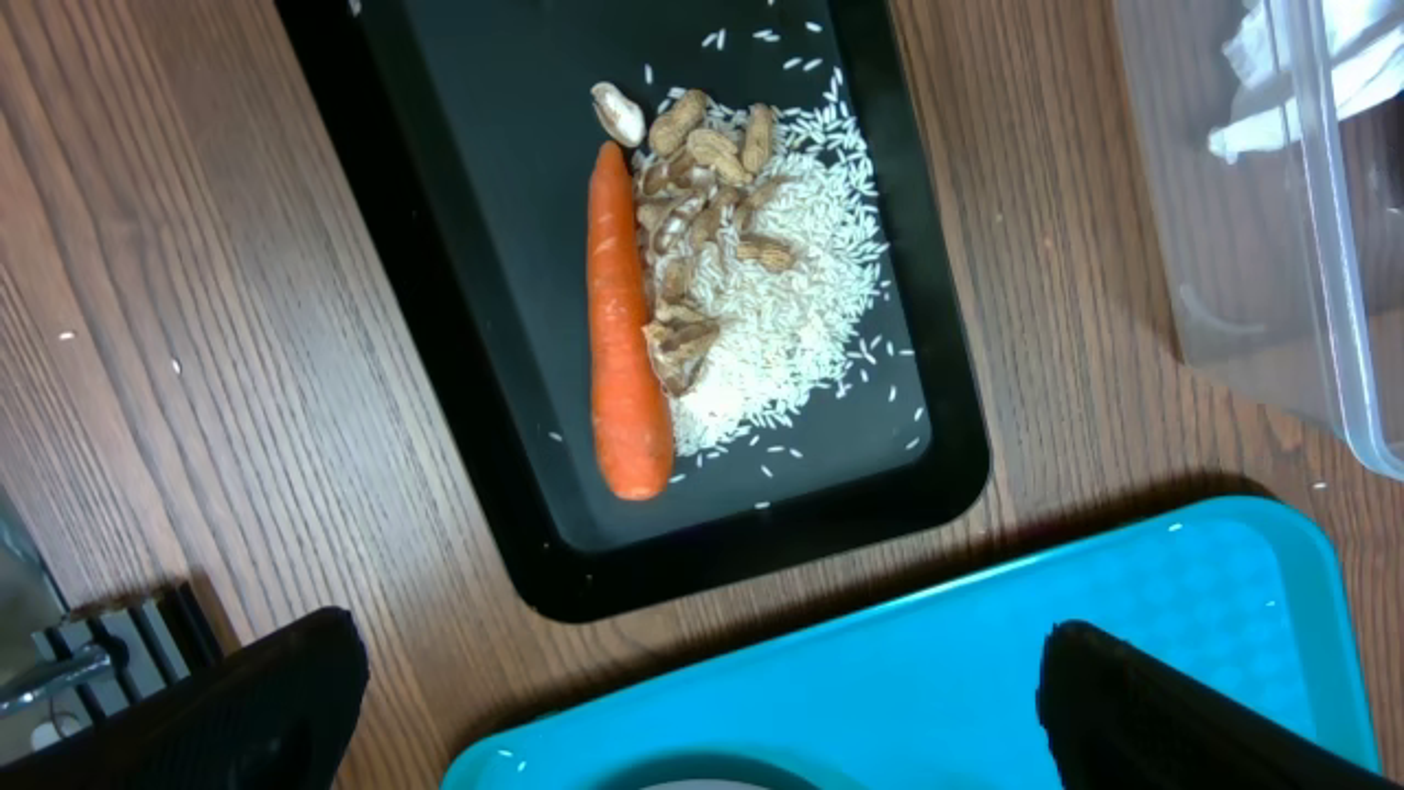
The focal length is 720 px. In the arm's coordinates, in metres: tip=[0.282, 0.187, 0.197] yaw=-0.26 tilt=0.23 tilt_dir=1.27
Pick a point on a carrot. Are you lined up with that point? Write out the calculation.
Carrot: at (630, 418)
Going straight down, the gripper lands at: (699, 381)
Gap right in the image ≈ -0.025 m
Gap up in the image ≈ -0.014 m
Image right, in the arm's axes = (cos(yaw), sin(yaw)) = (cos(-0.26), sin(-0.26)) = (0.966, -0.257)
Image up, in the arm's axes = (-sin(yaw), cos(yaw)) = (0.257, 0.966)
Move = gap right * image right + gap up * image up = -0.025 * (0.966, -0.257) + (-0.014) * (0.257, 0.966) = (-0.028, -0.007) m
Target = tip + move = (0.282, 0.187) + (-0.028, -0.007) = (0.254, 0.180) m
Distance to move = sqrt((-0.028)^2 + (-0.007)^2) = 0.029 m
Lined up (within 0.02 m)? 0.029 >= 0.02, so no
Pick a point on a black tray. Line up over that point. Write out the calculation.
Black tray: at (450, 80)
Going straight down, the gripper lands at: (699, 381)
Gap right in the image ≈ -0.094 m
Gap up in the image ≈ 0.109 m
Image right, in the arm's axes = (cos(yaw), sin(yaw)) = (cos(-0.26), sin(-0.26)) = (0.966, -0.257)
Image up, in the arm's axes = (-sin(yaw), cos(yaw)) = (0.257, 0.966)
Move = gap right * image right + gap up * image up = -0.094 * (0.966, -0.257) + 0.109 * (0.257, 0.966) = (-0.063, 0.129) m
Target = tip + move = (0.282, 0.187) + (-0.063, 0.129) = (0.219, 0.316) m
Distance to move = sqrt((-0.063)^2 + 0.129^2) = 0.144 m
Lined up before the move (within 0.02 m)? 0.144 >= 0.02, so no
